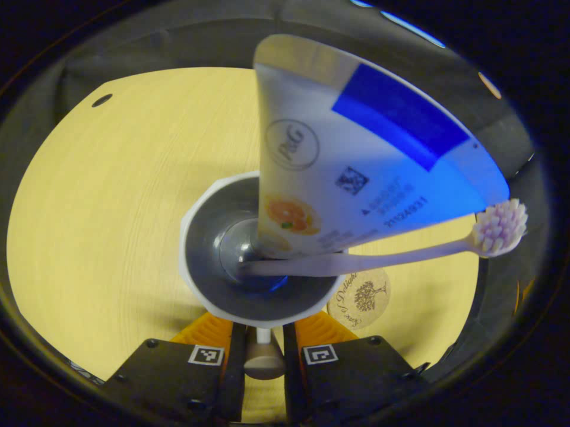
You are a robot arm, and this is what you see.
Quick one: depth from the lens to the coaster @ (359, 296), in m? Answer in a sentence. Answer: In this image, the depth of the coaster @ (359, 296) is roughly 0.220 meters.
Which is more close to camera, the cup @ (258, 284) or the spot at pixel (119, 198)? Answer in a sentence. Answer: Between the cup @ (258, 284) and the spot at pixel (119, 198), the one that comes first in depth is the cup @ (258, 284).
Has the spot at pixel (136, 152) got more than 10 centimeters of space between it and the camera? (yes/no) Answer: Yes.
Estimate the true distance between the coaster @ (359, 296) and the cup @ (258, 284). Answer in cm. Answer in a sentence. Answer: As the crow flies, the coaster @ (359, 296) to the cup @ (258, 284) is 16.1 centimeters.
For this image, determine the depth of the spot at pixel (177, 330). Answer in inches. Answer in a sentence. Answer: Looking through the camera, the spot at pixel (177, 330) is about 5.7 inches away.
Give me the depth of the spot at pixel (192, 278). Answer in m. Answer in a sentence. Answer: The camera is separated from the spot at pixel (192, 278) by 0.083 meters.
